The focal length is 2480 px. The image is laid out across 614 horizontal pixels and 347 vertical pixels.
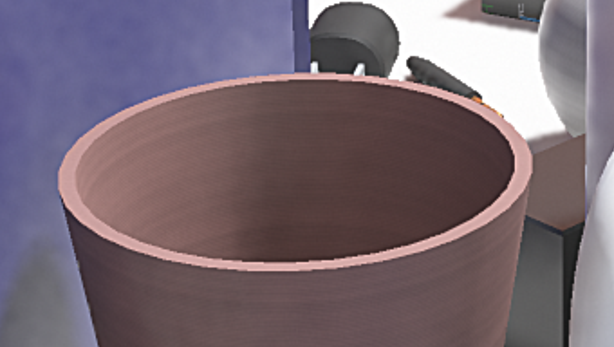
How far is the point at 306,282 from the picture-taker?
0.405 metres

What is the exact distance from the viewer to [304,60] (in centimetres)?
62.6

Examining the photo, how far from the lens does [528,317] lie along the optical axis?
0.518 m

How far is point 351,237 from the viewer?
484mm

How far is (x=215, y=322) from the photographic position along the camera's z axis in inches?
16.20

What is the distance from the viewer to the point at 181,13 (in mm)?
530
